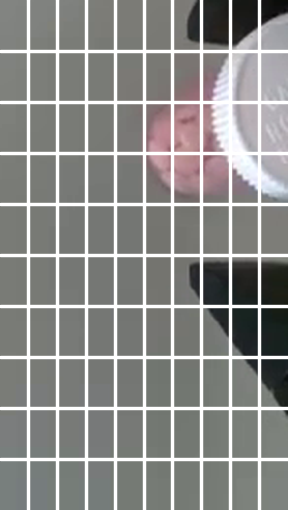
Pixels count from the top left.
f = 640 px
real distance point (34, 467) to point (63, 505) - 0.01 meters
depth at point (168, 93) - 0.15 meters
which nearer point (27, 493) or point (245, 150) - point (245, 150)
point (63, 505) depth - 0.15 meters
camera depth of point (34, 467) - 0.15 meters
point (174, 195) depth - 0.15 meters
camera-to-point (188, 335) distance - 0.15 meters
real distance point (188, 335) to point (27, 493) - 0.05 meters
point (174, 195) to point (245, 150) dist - 0.07 meters
